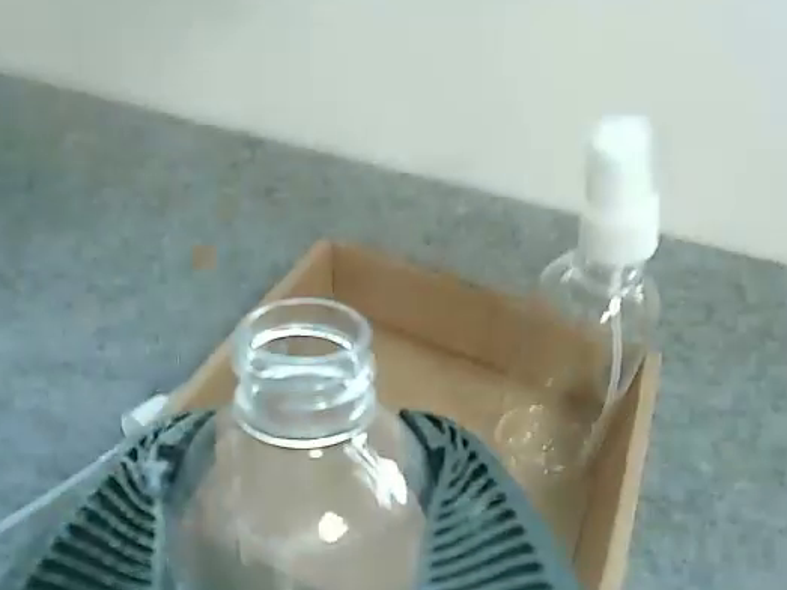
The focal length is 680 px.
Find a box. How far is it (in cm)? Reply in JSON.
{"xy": [444, 331], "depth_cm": 31.8}
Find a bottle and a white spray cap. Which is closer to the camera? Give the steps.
Bottle: pixel (294, 520), depth ≈ 10.0 cm
White spray cap: pixel (622, 206), depth ≈ 19.7 cm
Compare the depths: 10.0 < 19.7
Answer: bottle
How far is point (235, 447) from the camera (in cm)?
10.5
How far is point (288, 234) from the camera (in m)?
0.389
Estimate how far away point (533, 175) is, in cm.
42.4
